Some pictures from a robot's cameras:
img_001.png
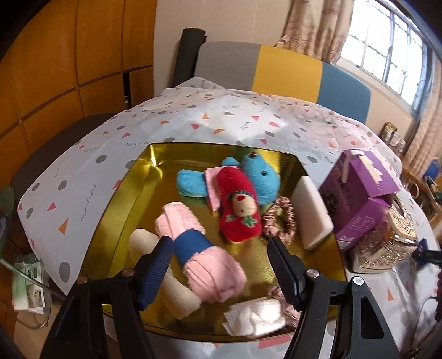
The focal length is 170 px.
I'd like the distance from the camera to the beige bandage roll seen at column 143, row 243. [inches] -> about 6.4 inches
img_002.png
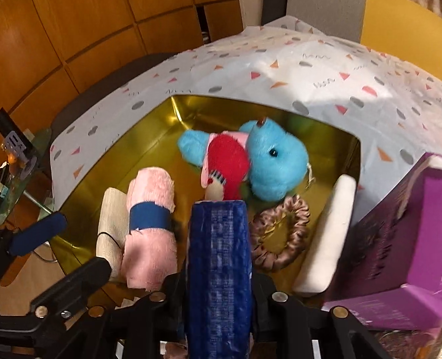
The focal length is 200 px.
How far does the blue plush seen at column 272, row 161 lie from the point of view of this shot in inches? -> about 7.0 inches
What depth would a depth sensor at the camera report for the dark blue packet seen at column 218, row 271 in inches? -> about 3.1 inches
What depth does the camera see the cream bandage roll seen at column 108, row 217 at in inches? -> about 7.4 inches
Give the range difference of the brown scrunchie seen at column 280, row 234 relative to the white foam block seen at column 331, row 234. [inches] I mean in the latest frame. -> about 2.5 inches
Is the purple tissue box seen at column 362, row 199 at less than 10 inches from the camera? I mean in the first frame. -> yep
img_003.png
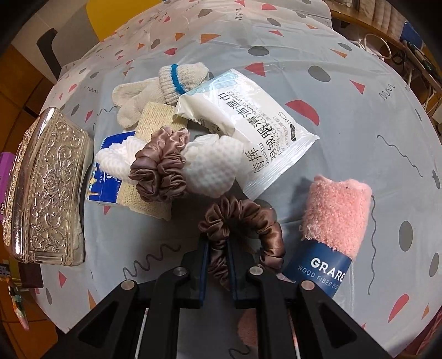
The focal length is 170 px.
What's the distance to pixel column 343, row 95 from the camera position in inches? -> about 5.4 inches
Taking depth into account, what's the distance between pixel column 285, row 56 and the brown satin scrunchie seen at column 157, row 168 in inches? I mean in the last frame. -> about 9.2 inches
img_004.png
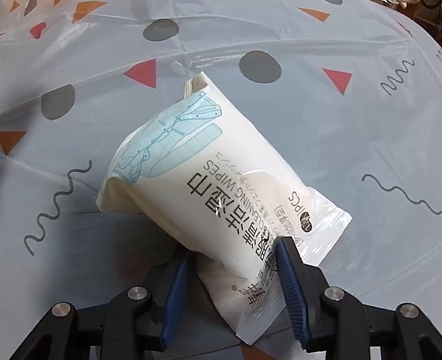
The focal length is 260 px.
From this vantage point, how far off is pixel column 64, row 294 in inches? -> about 4.6 inches
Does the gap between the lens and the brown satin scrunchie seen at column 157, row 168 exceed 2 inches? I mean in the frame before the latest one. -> yep
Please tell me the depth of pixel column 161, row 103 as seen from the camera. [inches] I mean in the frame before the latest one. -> about 5.8 inches
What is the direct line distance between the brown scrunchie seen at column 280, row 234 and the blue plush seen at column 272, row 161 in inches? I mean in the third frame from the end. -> about 2.8 inches
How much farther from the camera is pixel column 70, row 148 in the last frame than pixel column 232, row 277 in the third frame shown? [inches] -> 2.9 inches
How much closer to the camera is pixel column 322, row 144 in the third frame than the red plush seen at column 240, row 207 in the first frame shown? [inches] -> 2.4 inches
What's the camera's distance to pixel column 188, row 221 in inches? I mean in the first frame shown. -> about 7.4 inches
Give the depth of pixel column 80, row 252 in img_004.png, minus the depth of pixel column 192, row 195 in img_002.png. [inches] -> -4.3 inches
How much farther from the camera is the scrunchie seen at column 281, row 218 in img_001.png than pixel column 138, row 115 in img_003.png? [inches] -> 3.4 inches
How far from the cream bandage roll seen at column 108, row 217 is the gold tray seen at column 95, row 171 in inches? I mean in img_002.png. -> about 3.3 inches
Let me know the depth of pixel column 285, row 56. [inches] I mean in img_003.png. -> about 6.5 inches
